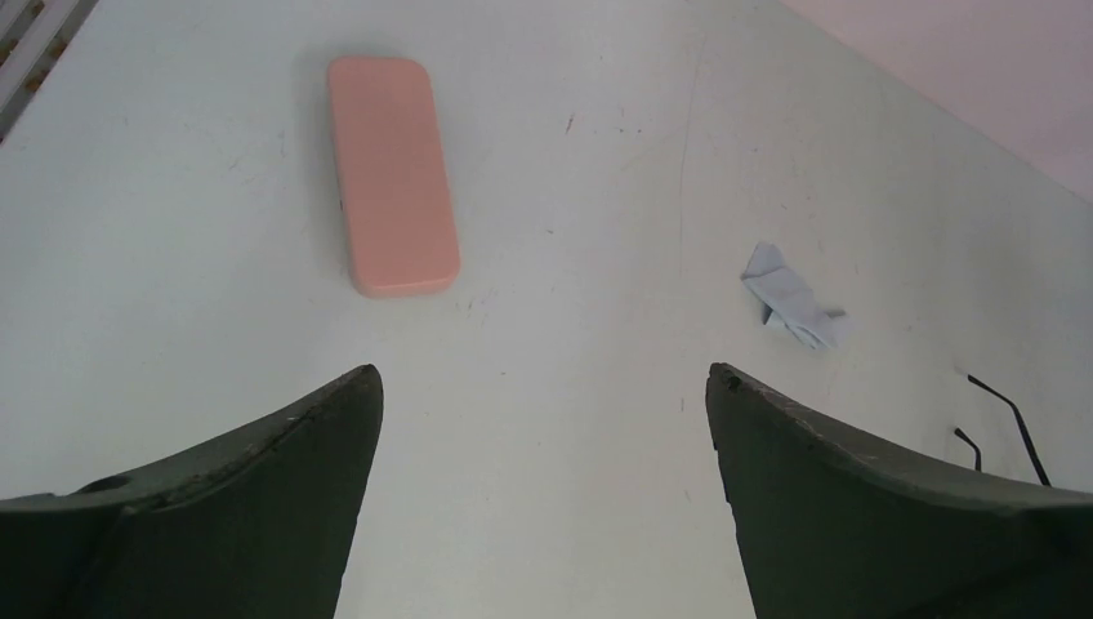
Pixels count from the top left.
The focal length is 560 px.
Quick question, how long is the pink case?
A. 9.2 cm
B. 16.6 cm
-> B
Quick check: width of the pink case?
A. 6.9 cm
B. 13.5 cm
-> A
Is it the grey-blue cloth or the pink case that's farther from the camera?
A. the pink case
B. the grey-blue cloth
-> B
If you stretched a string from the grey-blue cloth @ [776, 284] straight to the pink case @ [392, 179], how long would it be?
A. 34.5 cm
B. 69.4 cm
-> A
